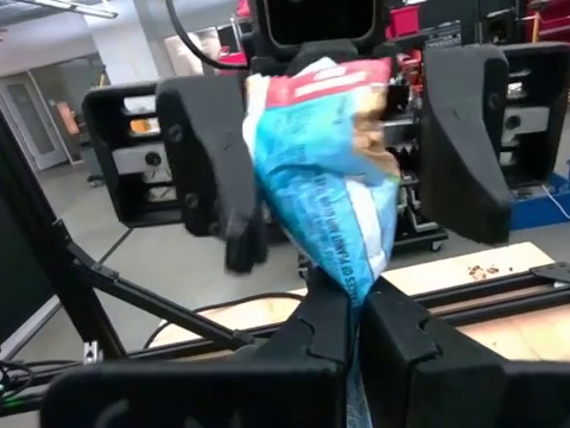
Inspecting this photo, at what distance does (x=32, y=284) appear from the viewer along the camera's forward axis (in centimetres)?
275.9

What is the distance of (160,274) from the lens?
9.511 ft

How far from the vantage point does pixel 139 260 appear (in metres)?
3.227

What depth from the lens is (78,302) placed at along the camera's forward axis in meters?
0.553

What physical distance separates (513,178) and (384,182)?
101 millimetres

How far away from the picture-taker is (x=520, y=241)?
7.027ft

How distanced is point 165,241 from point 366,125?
355.9 centimetres

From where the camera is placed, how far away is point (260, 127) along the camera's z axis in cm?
10.6

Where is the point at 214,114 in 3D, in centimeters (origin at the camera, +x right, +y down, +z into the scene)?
(-2.3, -3.2, 12.8)

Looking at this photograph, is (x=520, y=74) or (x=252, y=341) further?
(x=252, y=341)

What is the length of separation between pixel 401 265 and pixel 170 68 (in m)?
4.682

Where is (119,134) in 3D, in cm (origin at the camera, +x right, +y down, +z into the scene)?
(-6.4, -3.1, 15.3)

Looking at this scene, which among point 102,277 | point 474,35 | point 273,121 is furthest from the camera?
point 474,35

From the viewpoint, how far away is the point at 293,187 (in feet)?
0.312

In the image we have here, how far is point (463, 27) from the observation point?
14.035ft

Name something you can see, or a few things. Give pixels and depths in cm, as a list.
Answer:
- granola bar (327, 178): 9.4 cm

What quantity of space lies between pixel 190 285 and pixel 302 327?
268.4 cm

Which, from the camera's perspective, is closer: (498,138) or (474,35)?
(498,138)
